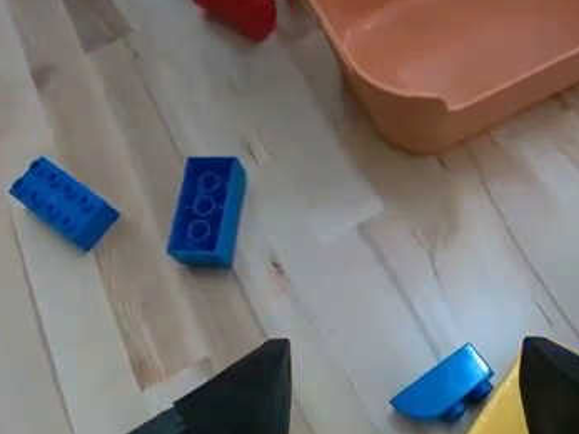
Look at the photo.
(1) If you covered the half of the photo that doesn't show the blue block at (55, 196), which half would stay visible, right or left?
Solution: left
(2) From the wrist camera's view, on which side of the gripper, right or left, could another object sit without sharing the blue block at (55, 196)'s side?
Solution: right
